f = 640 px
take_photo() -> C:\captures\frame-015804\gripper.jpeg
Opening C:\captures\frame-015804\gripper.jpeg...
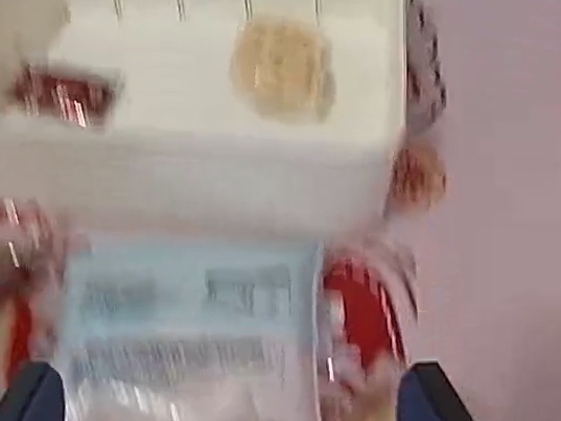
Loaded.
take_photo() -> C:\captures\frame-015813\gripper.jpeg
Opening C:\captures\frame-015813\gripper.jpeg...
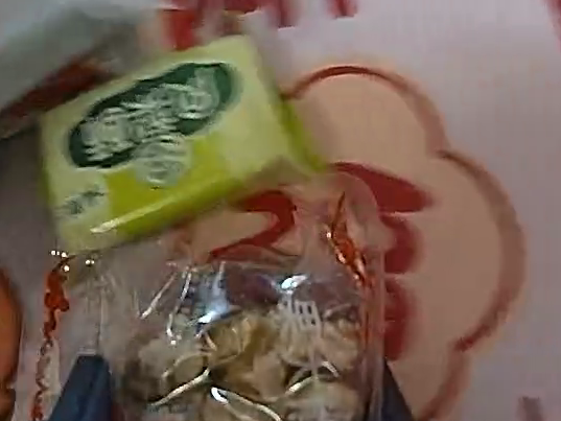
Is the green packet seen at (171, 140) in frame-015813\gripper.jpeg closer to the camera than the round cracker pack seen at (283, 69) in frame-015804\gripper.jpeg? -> yes
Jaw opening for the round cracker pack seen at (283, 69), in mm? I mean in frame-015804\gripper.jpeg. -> about 74 millimeters
